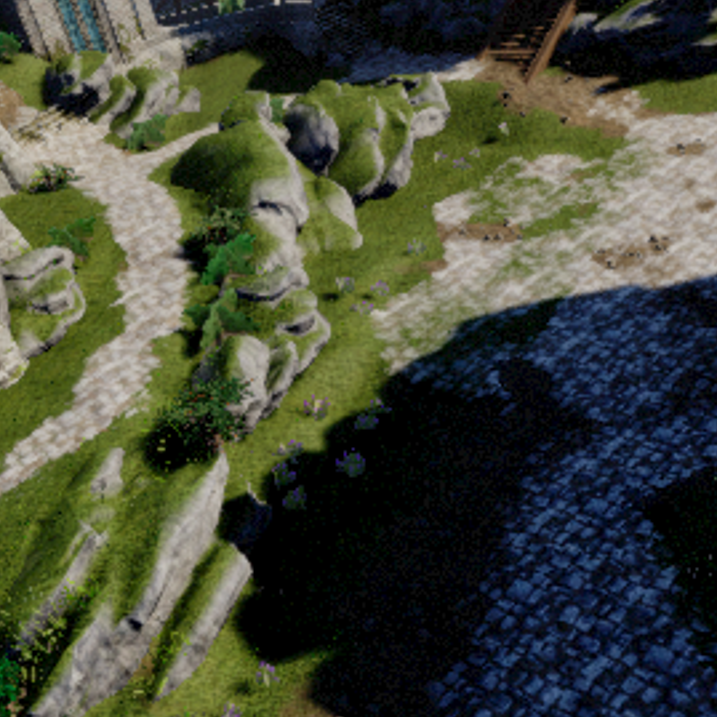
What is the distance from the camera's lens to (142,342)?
23.1 meters

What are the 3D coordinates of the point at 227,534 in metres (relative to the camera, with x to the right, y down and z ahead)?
(-2.83, 3.79, 17.59)

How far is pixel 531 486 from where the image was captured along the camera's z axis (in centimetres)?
1883

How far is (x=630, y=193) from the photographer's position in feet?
96.9

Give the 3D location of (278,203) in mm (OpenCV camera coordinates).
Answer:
(-2705, -4761, 27967)

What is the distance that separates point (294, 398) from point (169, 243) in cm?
836

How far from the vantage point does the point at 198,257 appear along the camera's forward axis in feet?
89.8

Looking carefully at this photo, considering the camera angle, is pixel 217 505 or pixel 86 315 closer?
pixel 217 505

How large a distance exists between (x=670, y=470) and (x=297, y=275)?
36.6ft

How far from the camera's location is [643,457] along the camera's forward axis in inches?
748

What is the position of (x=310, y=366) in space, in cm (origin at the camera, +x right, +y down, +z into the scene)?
(-141, 33, 2320)

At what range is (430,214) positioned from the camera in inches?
1240

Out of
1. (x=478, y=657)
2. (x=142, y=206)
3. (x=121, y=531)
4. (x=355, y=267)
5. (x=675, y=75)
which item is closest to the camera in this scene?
(x=478, y=657)

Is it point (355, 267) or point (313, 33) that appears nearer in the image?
point (355, 267)

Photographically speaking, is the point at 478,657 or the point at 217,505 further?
the point at 217,505

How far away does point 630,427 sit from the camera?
65.3ft

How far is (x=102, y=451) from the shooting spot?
18.5 metres

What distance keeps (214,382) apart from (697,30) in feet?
87.1

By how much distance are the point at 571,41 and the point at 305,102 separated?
456 inches

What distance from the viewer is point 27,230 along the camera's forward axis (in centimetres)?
3017

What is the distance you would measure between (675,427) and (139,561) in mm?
12112

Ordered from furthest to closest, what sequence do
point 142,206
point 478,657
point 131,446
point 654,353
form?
point 142,206
point 654,353
point 131,446
point 478,657

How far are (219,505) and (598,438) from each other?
342 inches
